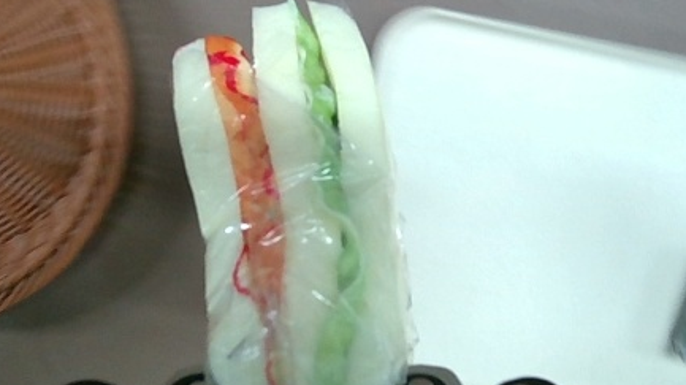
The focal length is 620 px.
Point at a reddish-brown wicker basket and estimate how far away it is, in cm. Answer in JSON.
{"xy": [5, 72], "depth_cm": 38.7}
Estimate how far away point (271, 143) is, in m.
0.13
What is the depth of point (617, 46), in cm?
39.8
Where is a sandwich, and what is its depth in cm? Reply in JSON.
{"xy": [284, 146], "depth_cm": 12.6}
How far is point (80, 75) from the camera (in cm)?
38.6
